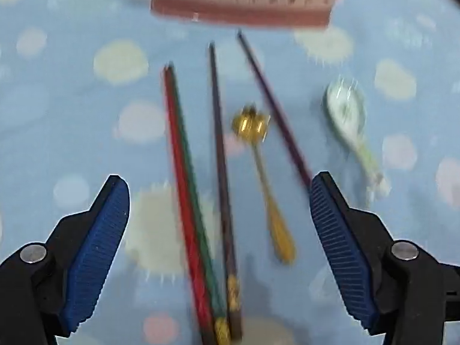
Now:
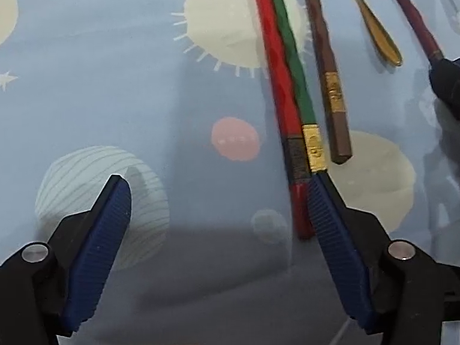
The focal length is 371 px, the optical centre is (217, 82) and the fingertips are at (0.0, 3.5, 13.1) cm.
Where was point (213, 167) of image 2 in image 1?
out of view
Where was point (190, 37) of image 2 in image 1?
[127, 252]
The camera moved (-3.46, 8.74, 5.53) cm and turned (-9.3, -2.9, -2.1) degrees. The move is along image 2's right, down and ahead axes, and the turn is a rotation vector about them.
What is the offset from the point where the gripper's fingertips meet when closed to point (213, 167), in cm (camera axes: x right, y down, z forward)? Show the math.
In image 1: out of view, so can't triangulate
Depth by eye ≈ 13.6 cm
Right of the camera = (x - centre x) × depth / focal length = (213 - 217) × 13.6 / 371 = -0.1 cm
Down from the camera = (y - centre y) × depth / focal length = (167 - 82) × 13.6 / 371 = 3.1 cm
From the fingertips = (right, down, depth) - fingertips = (-0.1, 3.1, 13.6) - (0.0, 3.5, 13.1) = (-0.1, -0.4, 0.5) cm
Between the fingers? maybe
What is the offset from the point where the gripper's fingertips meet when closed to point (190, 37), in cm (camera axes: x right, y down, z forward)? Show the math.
In image 1: (127, 252)
Lens distortion: too large to triangulate
Depth by eye ≈ 16.5 cm
Right of the camera = (x - centre x) × depth / focal length = (190 - 217) × 16.5 / 371 = -1.2 cm
Down from the camera = (y - centre y) × depth / focal length = (37 - 82) × 16.5 / 371 = -2.0 cm
From the fingertips = (right, down, depth) - fingertips = (-1.2, -2.0, 16.5) - (0.0, 3.5, 13.1) = (-1.2, -5.5, 3.4) cm
Between the fingers? no
